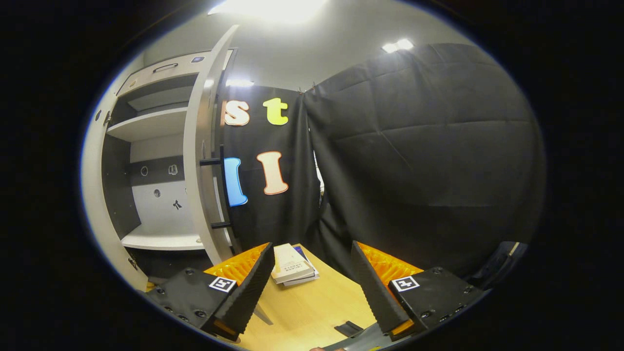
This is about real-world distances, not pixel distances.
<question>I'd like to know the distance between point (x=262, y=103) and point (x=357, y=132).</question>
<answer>~76 cm.</answer>
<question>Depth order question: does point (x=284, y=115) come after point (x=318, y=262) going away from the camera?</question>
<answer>Yes.</answer>
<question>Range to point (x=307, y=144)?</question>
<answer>~112 cm.</answer>
